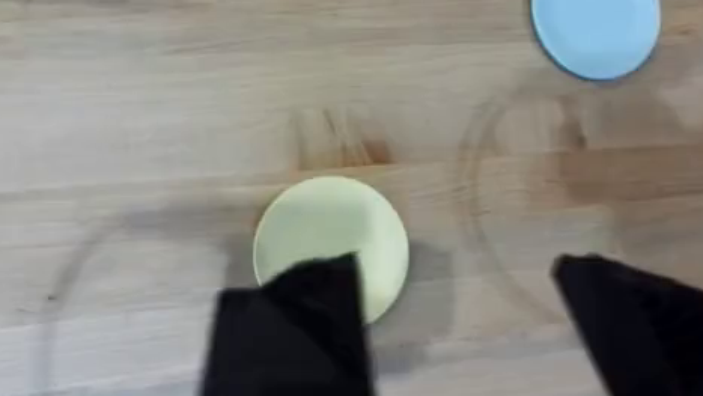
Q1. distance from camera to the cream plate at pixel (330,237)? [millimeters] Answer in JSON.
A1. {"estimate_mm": 406}

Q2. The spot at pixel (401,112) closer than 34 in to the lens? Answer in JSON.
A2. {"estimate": true}

